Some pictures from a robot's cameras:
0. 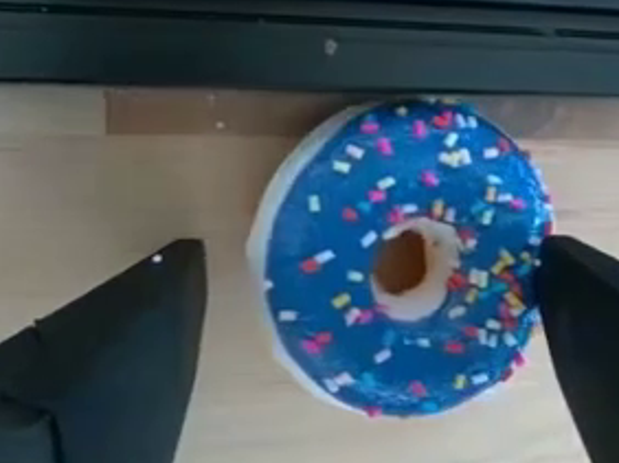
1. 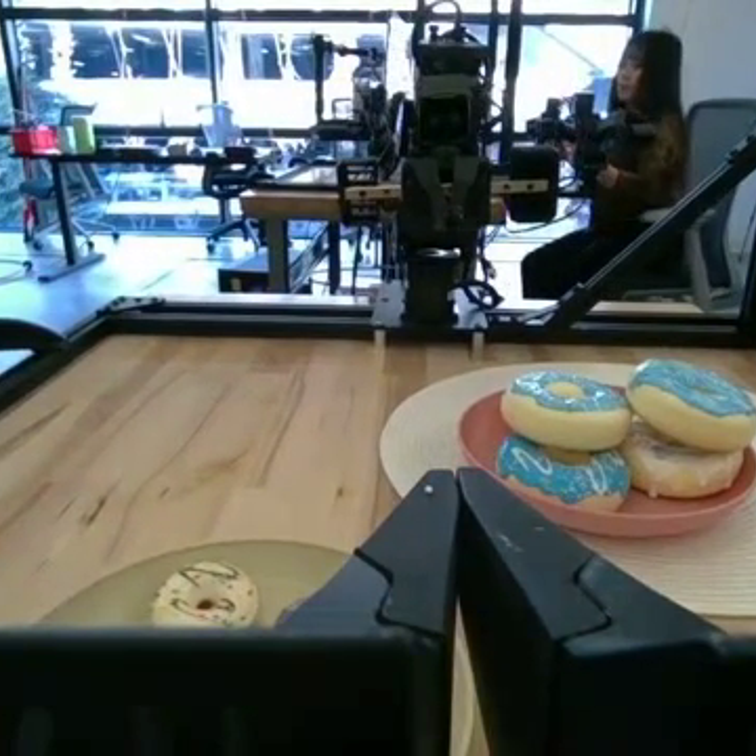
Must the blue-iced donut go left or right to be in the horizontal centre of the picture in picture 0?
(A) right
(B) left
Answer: B
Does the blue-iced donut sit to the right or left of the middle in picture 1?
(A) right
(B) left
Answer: A
